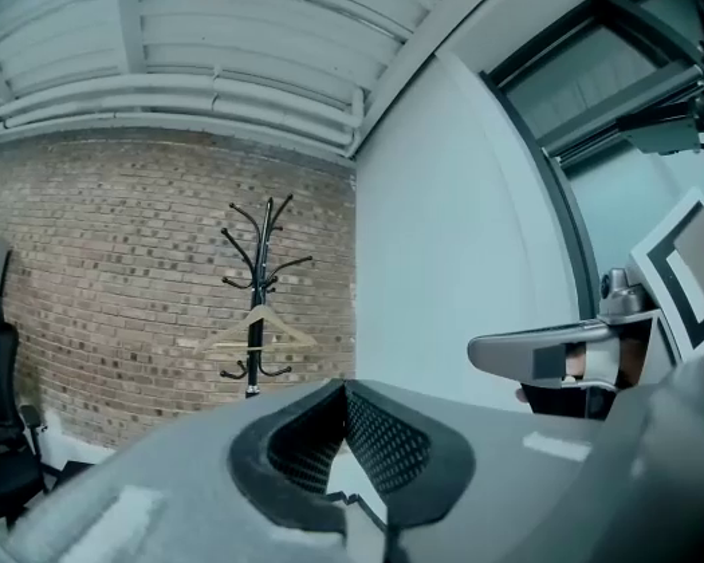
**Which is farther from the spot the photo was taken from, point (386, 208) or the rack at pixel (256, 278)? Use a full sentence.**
Of point (386, 208) and the rack at pixel (256, 278), the one with the larger depth is point (386, 208).

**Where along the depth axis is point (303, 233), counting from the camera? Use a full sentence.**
Point (303, 233) is at a depth of 123.9 centimeters.

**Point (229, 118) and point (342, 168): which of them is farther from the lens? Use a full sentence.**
Between point (229, 118) and point (342, 168), the greater distance from the camera belongs to point (342, 168).

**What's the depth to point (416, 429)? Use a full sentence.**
Looking through the camera, point (416, 429) is about 5.7 centimeters away.

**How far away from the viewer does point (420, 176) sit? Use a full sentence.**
As far as I can tell, point (420, 176) is 88.4 centimeters from the camera.

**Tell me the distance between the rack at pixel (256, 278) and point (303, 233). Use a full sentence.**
The rack at pixel (256, 278) and point (303, 233) sit about 63.7 centimeters from each other.

